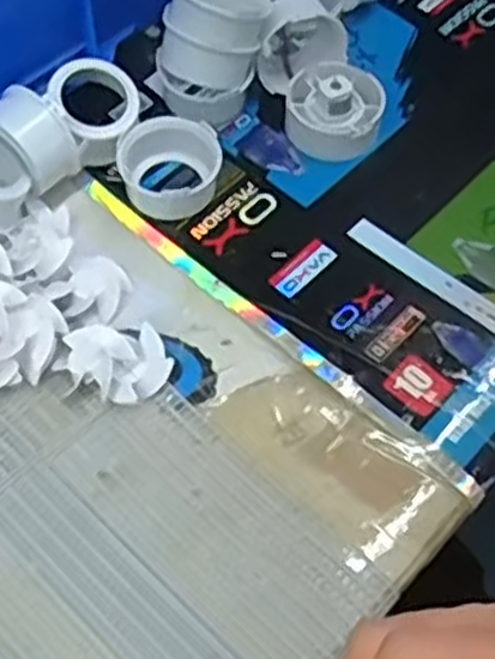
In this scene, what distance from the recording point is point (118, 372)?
0.419 metres

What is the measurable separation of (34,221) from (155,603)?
0.205 metres

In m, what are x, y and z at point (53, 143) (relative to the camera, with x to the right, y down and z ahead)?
(-0.096, -0.093, 0.442)

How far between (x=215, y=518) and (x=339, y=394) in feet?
0.268

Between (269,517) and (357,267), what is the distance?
142mm

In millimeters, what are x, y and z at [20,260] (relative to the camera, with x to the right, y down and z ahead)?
(-109, -33, 430)

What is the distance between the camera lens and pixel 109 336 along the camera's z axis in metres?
0.419

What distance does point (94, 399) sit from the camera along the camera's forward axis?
1.374 ft

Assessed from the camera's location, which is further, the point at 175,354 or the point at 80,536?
the point at 175,354

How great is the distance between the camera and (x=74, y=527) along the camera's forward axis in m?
0.387

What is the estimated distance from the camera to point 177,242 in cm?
46.8

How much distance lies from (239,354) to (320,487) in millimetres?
77

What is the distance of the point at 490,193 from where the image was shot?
1.579ft

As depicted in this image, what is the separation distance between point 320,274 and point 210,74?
0.124 m

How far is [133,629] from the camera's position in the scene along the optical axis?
365 mm

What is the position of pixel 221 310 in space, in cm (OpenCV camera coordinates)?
(-1.3, -0.9, 44.6)

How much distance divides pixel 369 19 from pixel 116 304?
25.5 centimetres

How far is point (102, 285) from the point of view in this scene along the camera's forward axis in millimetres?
443

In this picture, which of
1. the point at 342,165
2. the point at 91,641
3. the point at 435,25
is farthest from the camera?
the point at 435,25

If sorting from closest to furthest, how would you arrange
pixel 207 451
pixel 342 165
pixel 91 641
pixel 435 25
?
pixel 91 641
pixel 207 451
pixel 342 165
pixel 435 25

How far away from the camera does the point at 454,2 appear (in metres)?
0.567

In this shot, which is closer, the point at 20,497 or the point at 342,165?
the point at 20,497

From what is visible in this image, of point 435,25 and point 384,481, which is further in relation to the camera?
point 435,25
